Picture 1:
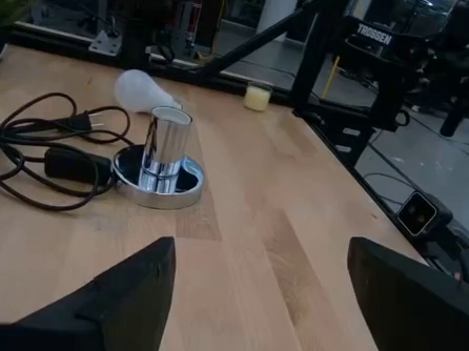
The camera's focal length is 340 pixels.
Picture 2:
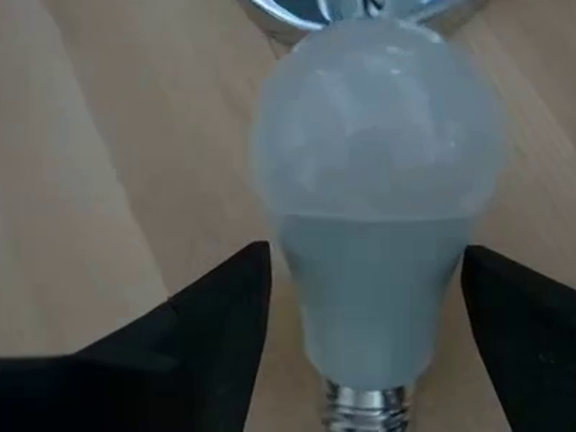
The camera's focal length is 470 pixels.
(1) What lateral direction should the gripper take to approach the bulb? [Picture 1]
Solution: left
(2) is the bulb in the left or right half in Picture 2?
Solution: right
